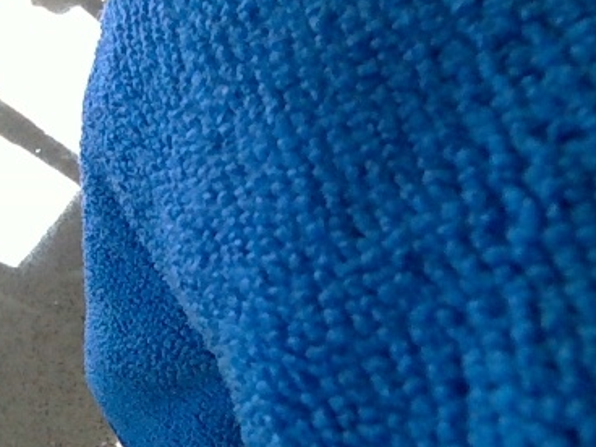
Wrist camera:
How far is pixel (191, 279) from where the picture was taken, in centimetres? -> 7 cm
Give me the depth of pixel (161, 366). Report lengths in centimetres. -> 11 cm
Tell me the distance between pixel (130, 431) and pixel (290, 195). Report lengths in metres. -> 0.08 m
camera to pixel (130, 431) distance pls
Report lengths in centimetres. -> 12 cm
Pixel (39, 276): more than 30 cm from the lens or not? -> yes
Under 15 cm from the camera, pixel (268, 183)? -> yes
